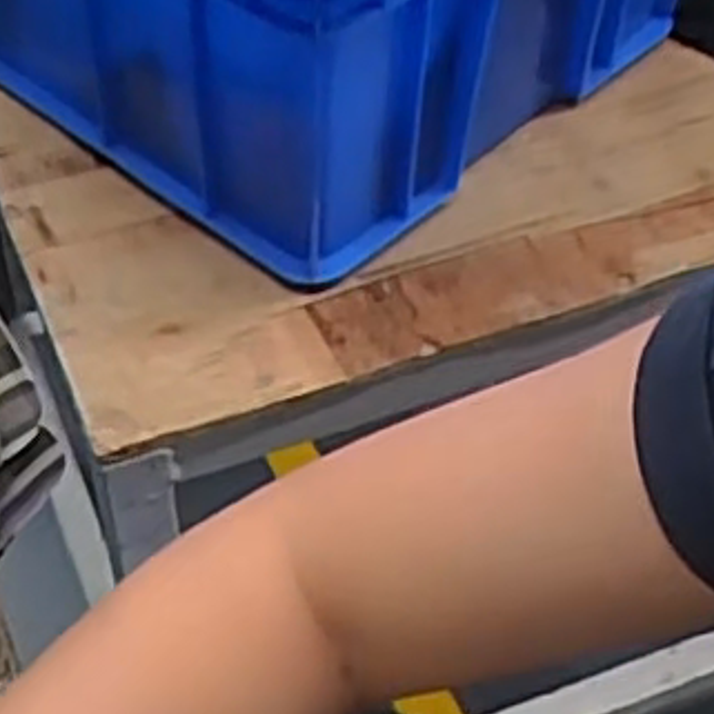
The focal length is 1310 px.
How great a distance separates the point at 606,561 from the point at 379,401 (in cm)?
31.6

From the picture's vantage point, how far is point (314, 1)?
57.6 cm

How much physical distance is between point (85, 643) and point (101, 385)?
279 millimetres

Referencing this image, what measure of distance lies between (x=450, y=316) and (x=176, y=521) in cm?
17.9

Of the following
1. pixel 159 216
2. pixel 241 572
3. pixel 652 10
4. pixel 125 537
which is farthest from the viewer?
pixel 652 10

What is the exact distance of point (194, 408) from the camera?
0.650m

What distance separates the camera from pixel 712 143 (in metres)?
0.799

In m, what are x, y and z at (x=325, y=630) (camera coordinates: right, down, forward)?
(-0.010, 0.082, 0.397)

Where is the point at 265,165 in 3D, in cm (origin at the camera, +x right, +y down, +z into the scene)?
(-5.6, -11.7, 79.6)

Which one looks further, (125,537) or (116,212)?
(116,212)

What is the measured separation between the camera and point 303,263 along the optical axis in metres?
0.700

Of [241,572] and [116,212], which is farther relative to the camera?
[116,212]

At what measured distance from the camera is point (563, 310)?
0.705 metres

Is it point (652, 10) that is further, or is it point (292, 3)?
point (652, 10)

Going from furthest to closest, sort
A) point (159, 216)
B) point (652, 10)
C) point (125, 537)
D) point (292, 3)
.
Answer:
point (652, 10) → point (159, 216) → point (125, 537) → point (292, 3)

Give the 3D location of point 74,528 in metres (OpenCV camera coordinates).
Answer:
(-0.261, 0.158, 1.191)

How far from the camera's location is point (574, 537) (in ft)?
1.228

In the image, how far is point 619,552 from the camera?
373mm

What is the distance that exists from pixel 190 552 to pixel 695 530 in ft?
0.503

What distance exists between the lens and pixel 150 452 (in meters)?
0.640

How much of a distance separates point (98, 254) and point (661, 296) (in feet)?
1.009

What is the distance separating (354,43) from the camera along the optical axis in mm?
619

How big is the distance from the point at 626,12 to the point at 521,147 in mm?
111
